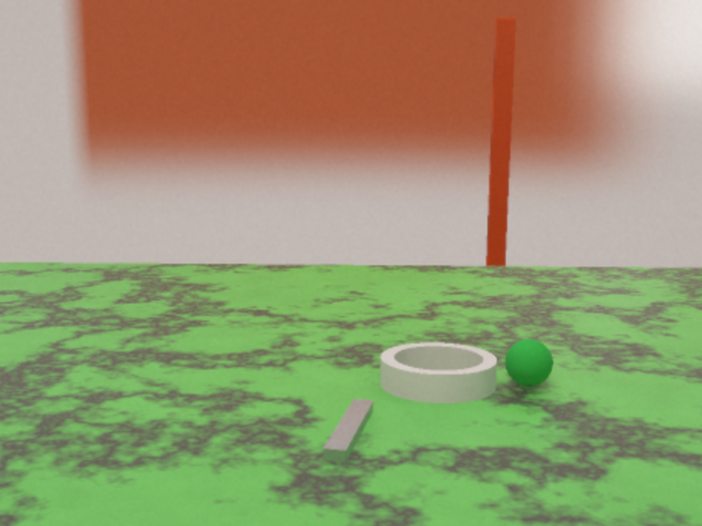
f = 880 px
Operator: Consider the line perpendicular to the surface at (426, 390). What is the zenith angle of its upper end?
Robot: 90 deg.
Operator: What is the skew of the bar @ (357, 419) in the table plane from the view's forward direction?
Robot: 11 deg.
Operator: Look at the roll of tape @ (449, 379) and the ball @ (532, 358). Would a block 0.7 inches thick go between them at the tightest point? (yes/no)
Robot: No.
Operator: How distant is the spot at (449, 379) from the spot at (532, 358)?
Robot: 3.1 inches.
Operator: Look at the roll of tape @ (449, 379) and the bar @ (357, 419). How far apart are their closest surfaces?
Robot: 1.6 inches.
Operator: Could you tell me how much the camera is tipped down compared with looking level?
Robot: 10 deg.
